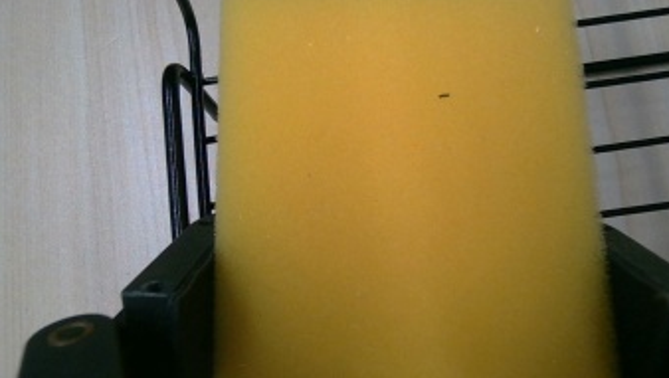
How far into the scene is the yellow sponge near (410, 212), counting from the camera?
7.4 centimeters
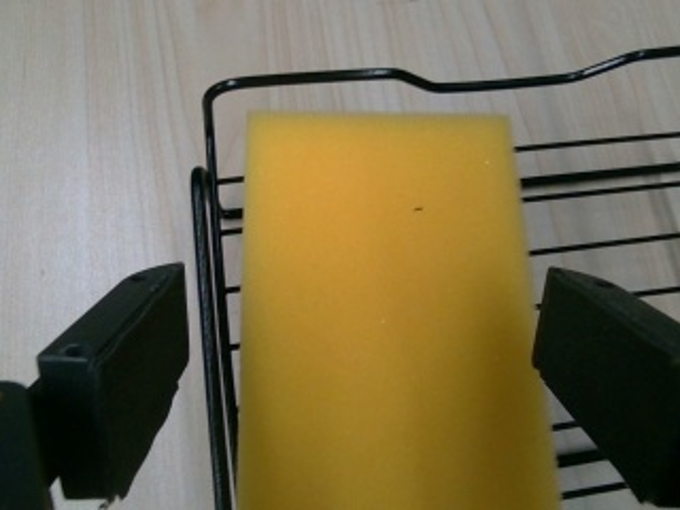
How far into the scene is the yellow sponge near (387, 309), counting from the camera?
11.0 centimeters
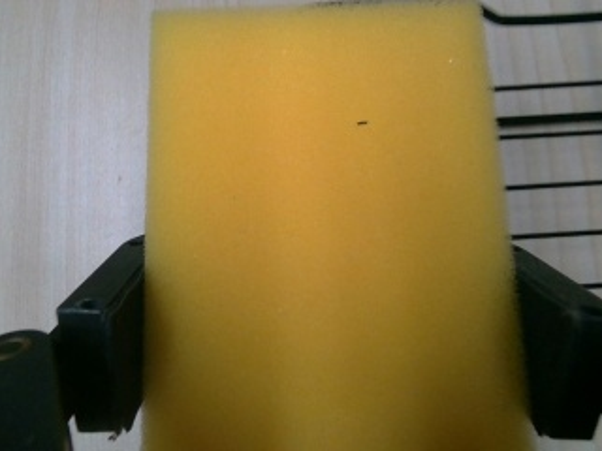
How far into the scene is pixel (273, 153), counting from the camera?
7.0 centimeters
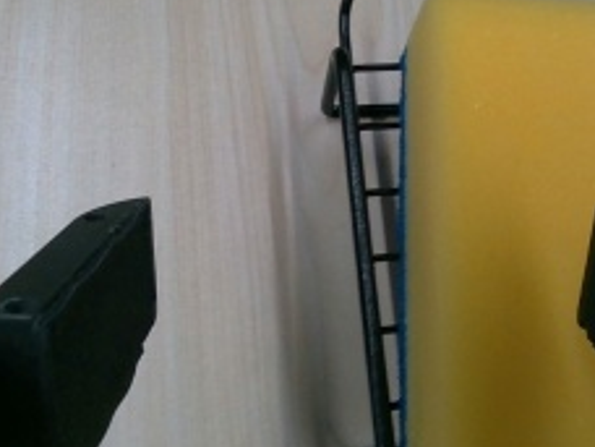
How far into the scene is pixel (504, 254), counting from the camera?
11.6 centimeters
